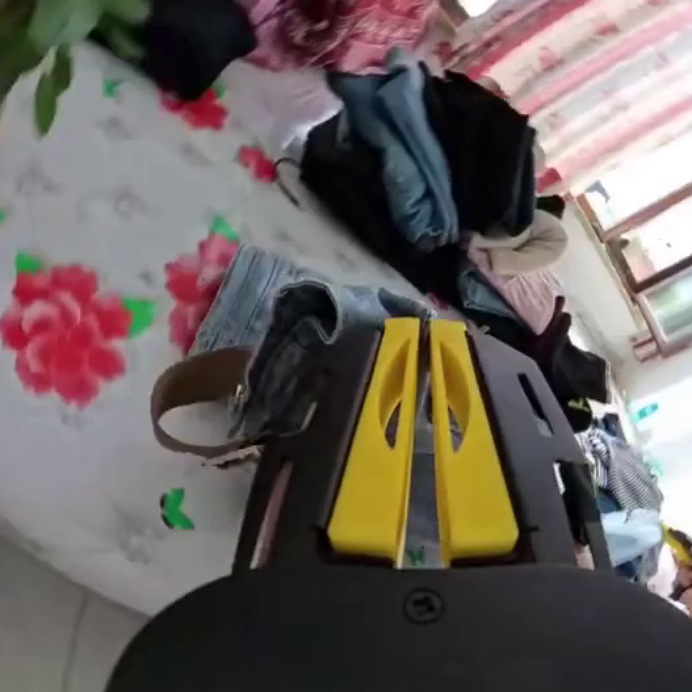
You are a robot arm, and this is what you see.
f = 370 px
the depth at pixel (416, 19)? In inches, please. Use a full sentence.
Looking through the camera, pixel (416, 19) is about 55 inches away.
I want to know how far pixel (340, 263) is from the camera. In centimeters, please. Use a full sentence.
Pixel (340, 263) sits 80 centimeters from the camera.
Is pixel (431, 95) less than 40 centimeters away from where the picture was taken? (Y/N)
N.
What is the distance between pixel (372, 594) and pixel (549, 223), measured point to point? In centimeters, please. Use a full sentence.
Measured in 3D, the distance from pixel (372, 594) to pixel (549, 223) is 117 centimeters.
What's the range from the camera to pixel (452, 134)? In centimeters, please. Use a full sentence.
In camera coordinates, pixel (452, 134) has a depth of 74 centimeters.
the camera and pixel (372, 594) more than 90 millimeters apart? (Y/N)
N.
